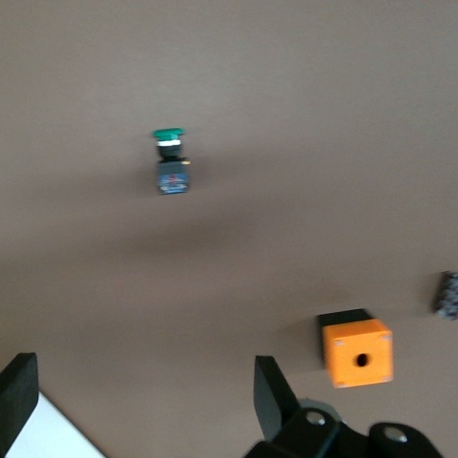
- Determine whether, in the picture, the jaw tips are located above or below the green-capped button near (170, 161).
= below
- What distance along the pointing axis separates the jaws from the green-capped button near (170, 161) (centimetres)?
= 30
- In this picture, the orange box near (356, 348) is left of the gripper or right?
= right
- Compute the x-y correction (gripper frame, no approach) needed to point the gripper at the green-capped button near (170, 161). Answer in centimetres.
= right 1 and up 11
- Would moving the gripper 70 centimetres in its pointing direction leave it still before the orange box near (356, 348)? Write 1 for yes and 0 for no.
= 0
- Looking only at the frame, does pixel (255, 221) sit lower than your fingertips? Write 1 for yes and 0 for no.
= 0
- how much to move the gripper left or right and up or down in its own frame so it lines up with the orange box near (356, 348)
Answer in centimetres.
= right 25 and down 13
